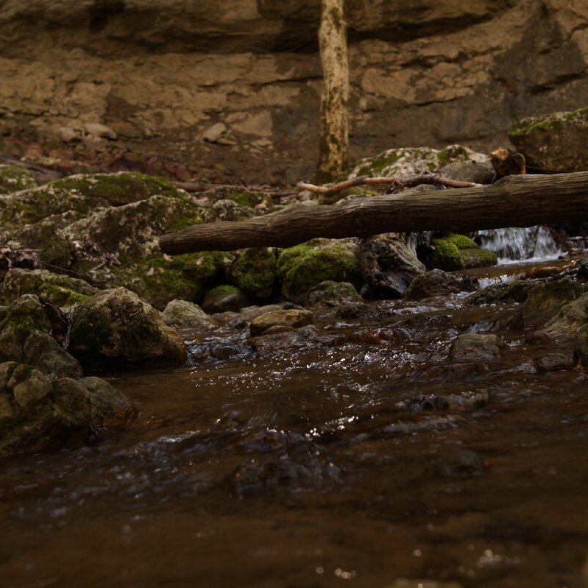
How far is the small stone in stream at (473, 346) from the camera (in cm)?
318.6
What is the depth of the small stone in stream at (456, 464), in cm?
173.4
